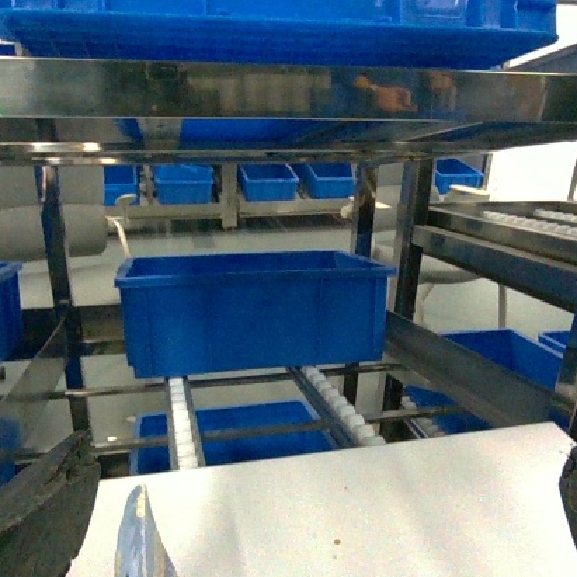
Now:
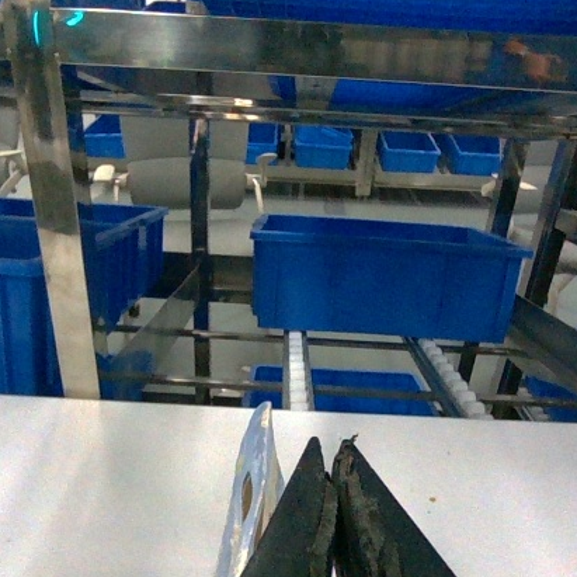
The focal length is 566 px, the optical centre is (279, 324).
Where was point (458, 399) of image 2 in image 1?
[347, 424]
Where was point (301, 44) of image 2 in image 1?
[141, 84]
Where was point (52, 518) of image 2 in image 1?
out of view
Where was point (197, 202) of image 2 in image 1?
[54, 252]
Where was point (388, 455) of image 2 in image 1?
[286, 502]
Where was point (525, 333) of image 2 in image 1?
[400, 346]
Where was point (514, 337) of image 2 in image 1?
[390, 352]
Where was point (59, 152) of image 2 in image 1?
out of view
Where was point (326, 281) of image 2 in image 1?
[201, 322]
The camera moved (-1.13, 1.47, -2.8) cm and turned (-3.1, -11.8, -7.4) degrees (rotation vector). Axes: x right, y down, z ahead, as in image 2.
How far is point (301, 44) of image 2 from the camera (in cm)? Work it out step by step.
Match in image 1: (141, 84)
Lens distortion: small
Without the rotation = (141, 84) rotated by (3.1, 11.8, 7.4) degrees = (292, 45)
Shift in x = 292 − 301 = -9 px, too small to triangulate
Depth ≈ 38.9 cm
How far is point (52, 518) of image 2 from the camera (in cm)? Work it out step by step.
Match in image 1: out of view, so can't triangulate
Depth ≈ 44.1 cm
